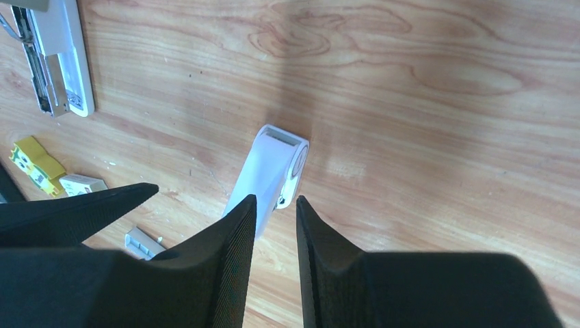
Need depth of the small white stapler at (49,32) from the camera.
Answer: 19.6 centimetres
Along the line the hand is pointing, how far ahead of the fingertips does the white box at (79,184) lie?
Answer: 10.3 centimetres
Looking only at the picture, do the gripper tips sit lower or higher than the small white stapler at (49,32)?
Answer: lower
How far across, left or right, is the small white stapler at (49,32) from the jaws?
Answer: left: 15.4 centimetres
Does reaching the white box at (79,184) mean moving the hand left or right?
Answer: left
